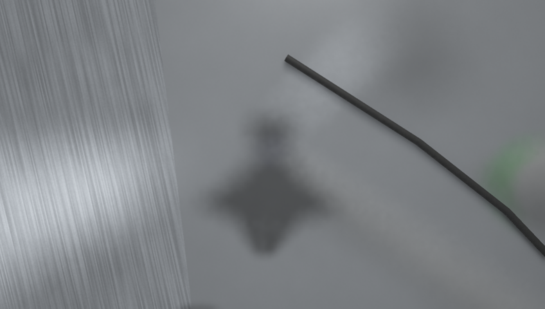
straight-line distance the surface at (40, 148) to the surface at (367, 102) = 15.8cm
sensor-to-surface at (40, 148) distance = 18.1cm
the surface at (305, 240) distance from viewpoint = 18.4cm
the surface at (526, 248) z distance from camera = 18.5cm
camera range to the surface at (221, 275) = 18.5cm
